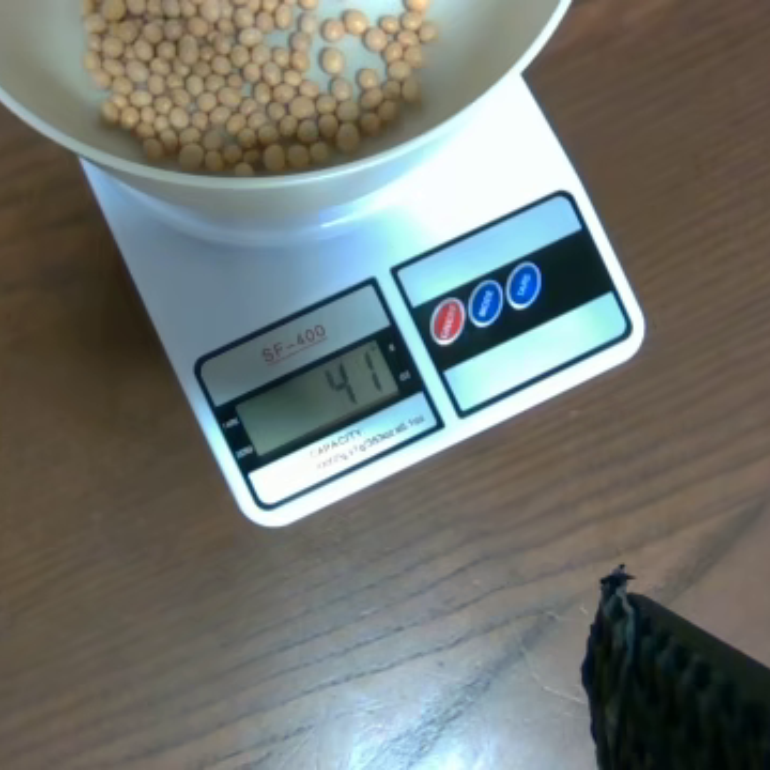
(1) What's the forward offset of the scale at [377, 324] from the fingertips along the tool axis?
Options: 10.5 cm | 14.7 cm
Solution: 14.7 cm
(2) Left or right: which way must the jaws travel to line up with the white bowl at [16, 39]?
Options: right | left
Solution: left
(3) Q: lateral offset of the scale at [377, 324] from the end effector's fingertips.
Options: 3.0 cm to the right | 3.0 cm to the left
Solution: 3.0 cm to the right
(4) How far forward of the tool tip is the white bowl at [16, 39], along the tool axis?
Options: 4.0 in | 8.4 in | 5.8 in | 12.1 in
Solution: 5.8 in
